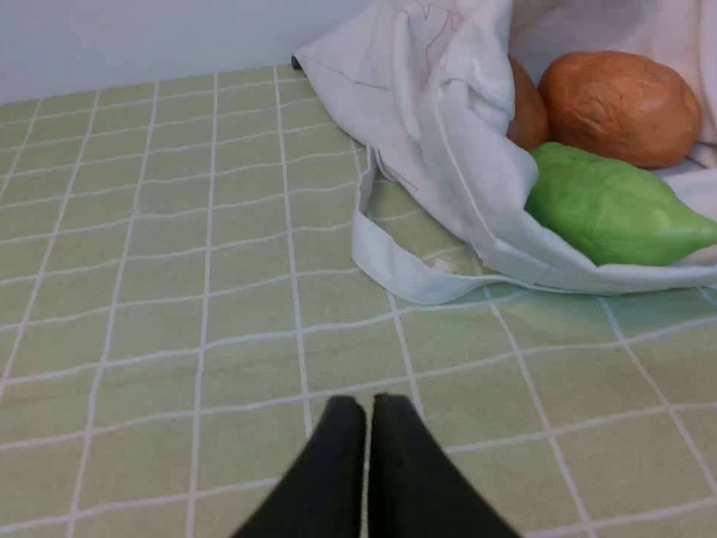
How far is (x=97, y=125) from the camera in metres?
0.49

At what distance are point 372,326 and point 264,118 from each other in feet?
0.72

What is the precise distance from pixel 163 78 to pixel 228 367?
31.7 cm

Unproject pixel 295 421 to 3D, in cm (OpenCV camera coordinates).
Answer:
(-2.6, 6.4, 27.9)

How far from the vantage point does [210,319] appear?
32.9cm

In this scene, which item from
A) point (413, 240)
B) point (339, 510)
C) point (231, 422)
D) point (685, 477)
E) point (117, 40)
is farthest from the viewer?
point (117, 40)

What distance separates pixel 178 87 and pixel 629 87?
0.33 metres

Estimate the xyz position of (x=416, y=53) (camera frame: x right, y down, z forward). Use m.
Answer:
(0.033, -0.123, 0.386)

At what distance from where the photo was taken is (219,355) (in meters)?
0.31

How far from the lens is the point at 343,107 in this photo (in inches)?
17.55

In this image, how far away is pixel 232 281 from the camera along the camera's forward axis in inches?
13.73

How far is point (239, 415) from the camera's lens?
0.933 feet

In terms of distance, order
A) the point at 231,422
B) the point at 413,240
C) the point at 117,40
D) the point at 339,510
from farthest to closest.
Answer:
the point at 117,40 > the point at 413,240 > the point at 231,422 > the point at 339,510

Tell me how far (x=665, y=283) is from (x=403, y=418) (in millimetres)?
202

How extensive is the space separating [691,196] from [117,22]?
0.41 m

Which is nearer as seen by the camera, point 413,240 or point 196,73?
point 413,240

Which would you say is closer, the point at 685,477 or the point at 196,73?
the point at 685,477

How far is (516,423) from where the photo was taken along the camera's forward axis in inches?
10.55

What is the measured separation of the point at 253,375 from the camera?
300 millimetres

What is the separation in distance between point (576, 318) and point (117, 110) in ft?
1.22

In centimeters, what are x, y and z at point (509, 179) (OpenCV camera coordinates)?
(5.9, -3.5, 26.6)

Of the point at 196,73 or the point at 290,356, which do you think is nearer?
the point at 290,356

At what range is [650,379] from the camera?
0.28 metres
